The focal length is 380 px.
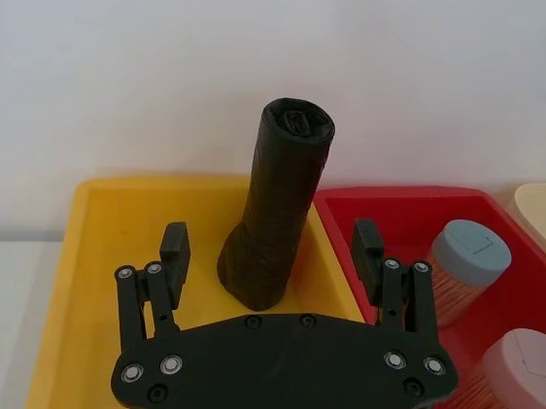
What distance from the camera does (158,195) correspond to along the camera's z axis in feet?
1.077

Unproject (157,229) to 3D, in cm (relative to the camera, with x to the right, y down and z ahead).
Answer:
(-10.6, 2.3, 34.8)

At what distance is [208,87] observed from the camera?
298mm

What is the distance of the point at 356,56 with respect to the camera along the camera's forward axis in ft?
0.974

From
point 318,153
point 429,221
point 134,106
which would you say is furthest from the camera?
point 429,221

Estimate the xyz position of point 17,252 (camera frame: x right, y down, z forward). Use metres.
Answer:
(-0.227, 0.042, 0.330)

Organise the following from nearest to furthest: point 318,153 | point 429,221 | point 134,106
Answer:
point 318,153 < point 134,106 < point 429,221

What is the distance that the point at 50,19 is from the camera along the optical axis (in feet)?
0.812

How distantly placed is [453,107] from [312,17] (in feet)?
0.515

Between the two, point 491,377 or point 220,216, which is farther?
point 220,216

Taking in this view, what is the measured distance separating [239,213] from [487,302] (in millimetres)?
258

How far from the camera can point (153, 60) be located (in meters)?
0.277

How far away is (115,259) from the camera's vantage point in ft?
1.102

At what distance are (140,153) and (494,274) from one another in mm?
302

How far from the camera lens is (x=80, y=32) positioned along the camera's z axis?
0.256 meters

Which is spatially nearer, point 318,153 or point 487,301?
point 318,153

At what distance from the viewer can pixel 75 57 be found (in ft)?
0.876

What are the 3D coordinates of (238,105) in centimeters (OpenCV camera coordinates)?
(-2.8, -8.2, 31.3)

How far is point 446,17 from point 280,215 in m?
0.194

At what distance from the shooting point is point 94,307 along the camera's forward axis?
11.36 inches

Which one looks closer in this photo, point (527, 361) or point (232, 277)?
point (527, 361)

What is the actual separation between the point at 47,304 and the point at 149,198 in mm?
117

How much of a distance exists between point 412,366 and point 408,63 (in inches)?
10.39
